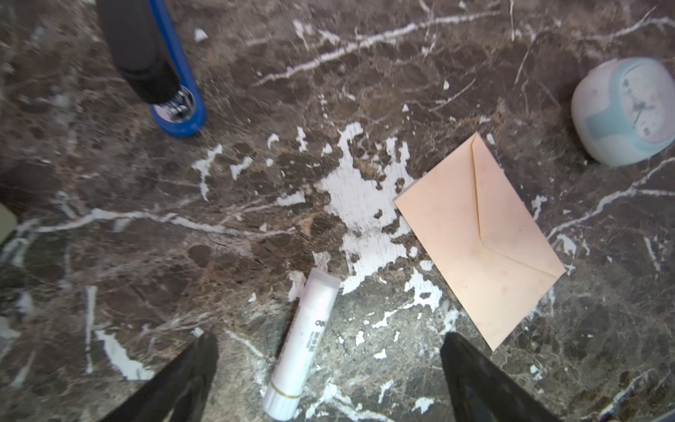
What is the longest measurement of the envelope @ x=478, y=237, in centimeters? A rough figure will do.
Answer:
16 cm
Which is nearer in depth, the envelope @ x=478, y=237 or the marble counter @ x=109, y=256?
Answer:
the marble counter
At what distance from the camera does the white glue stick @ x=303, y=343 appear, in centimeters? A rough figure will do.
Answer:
17 cm
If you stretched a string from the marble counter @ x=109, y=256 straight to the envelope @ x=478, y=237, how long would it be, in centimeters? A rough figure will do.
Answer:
31 cm
